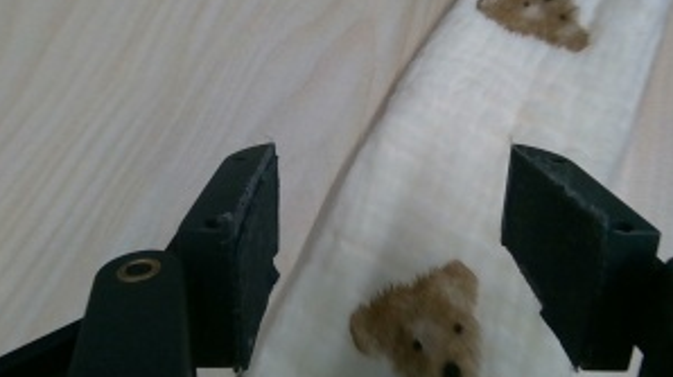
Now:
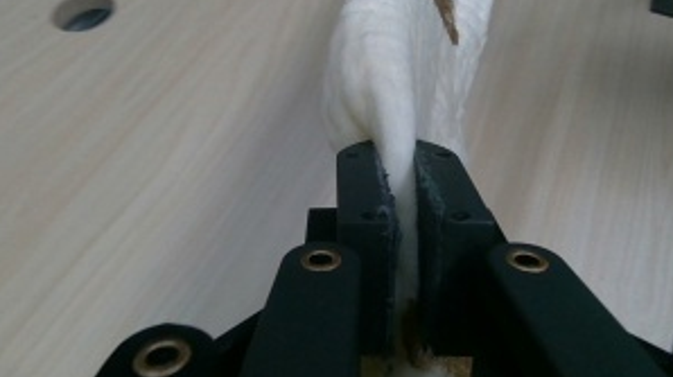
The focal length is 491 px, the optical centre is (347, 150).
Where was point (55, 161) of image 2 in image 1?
out of view
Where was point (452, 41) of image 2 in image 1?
moved
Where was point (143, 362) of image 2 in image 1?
on the gripper
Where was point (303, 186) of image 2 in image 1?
[138, 228]
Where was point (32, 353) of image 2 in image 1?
out of view
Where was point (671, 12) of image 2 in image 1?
out of view
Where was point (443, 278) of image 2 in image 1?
on the gripper
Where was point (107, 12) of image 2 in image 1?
out of view
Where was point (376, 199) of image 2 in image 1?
on the gripper
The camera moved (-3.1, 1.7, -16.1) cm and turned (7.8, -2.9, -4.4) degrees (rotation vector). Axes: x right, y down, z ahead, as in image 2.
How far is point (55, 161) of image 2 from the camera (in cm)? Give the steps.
Match in image 1: out of view, so can't triangulate
Depth: about 31.3 cm
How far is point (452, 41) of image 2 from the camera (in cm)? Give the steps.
Match in image 1: it moved, so can't triangulate
Depth: about 14.6 cm
